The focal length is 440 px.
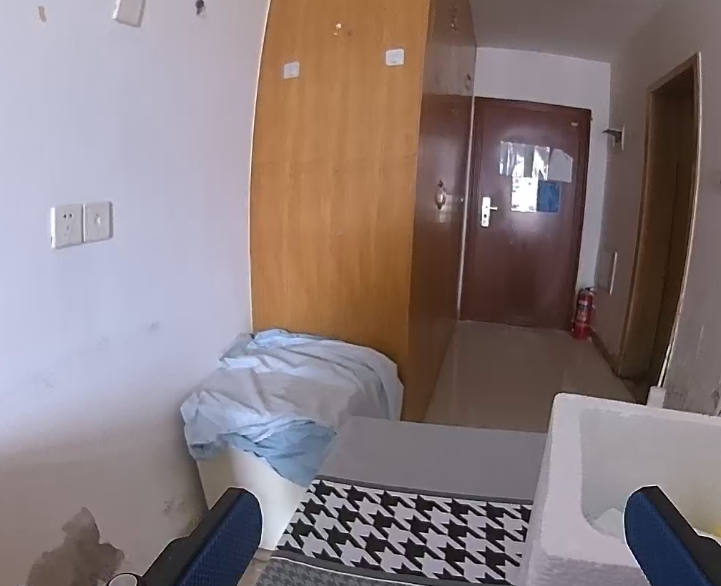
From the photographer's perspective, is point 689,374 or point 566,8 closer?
point 689,374

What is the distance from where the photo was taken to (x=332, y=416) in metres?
1.11

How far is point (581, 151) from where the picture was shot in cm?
337.1

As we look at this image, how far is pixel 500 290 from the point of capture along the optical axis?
3.79m

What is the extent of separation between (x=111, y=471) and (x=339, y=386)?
68.8cm

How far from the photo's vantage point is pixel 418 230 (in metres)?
1.52

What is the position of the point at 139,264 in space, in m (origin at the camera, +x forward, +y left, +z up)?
(1.039, 0.574, 0.092)

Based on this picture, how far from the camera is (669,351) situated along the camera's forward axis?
184.3cm

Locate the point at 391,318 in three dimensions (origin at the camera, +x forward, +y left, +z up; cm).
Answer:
(148.4, -10.5, -8.4)

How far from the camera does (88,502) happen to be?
0.82 m

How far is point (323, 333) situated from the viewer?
1564 mm

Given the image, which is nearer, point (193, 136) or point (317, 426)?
point (317, 426)

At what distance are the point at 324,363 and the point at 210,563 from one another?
130.6 cm

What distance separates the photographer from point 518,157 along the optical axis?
3.55 metres

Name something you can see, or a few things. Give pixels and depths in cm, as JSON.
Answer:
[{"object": "white bin", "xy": [277, 499], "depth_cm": 112.5}, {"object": "houndstooth tablecloth", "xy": [410, 523], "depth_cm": 38.1}, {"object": "box", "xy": [553, 552], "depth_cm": 13.8}]

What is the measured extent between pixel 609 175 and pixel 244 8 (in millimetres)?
3177

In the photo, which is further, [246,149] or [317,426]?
[246,149]

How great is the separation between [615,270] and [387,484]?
3.11 m
